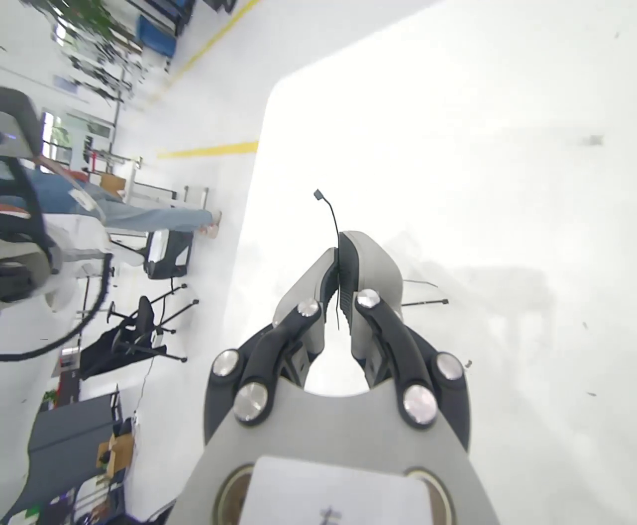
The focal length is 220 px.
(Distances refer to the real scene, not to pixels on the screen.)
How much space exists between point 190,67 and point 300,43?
2.69 meters

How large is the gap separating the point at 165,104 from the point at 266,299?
5103mm

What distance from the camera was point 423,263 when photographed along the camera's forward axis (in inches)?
9.28

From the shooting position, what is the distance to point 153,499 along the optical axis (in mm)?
2283

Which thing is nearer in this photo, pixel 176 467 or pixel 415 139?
pixel 415 139

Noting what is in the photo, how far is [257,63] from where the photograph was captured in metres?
2.02

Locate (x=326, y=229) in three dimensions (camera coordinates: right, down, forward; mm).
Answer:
(-17, -24, 332)

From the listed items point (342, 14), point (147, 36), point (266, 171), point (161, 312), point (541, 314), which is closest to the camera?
point (541, 314)

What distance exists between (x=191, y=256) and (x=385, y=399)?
9.561 feet

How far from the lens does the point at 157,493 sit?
2.23 meters

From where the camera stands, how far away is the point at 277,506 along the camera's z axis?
44 mm

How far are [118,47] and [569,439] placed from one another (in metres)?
6.56

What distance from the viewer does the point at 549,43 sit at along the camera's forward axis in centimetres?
19.4

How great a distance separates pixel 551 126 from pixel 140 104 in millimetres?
6860

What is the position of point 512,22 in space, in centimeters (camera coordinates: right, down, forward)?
(17.0, -21.8, 21.5)

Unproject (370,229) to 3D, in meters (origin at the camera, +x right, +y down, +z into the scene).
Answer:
(0.042, -0.020, 0.284)

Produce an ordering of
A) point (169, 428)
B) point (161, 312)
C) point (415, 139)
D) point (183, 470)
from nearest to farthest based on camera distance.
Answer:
point (415, 139)
point (183, 470)
point (169, 428)
point (161, 312)

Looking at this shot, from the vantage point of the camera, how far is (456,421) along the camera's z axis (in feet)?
0.19

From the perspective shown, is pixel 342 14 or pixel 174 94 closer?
pixel 342 14

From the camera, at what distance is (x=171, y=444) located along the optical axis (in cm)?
217.3

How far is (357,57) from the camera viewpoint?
34.6 centimetres

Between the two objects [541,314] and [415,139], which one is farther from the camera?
[415,139]

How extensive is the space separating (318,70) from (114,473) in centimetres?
486.5
